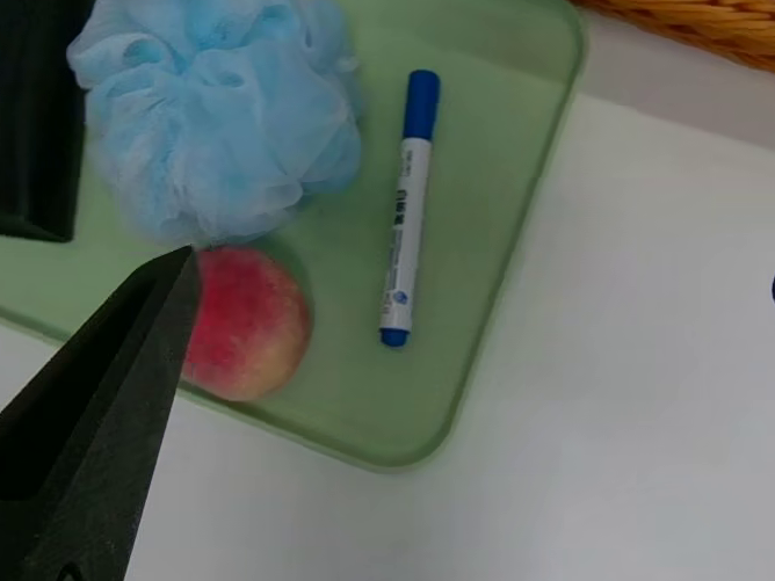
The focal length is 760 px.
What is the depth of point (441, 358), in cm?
38.6
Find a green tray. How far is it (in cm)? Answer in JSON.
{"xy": [442, 17], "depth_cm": 41.8}
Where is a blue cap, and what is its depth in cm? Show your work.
Location: (421, 99)
Opposite edges: (418, 137), (425, 70)
Apparent span = √((425 - 418)² + (137 - 70)²) = 67 px
Real span ≈ 3.7 cm
Distance = focal length × real span / apparent span = 760 × 3.7 / 67 = 42.0 cm
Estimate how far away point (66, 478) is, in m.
0.076
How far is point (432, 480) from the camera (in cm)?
37.8
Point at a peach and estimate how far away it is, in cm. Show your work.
Location: (252, 334)
Opposite edges: (241, 400), (258, 252)
Apparent span = √((258 - 241)² + (400 - 252)²) = 149 px
Real span ≈ 6.9 cm
Distance = focal length × real span / apparent span = 760 × 6.9 / 149 = 35.2 cm
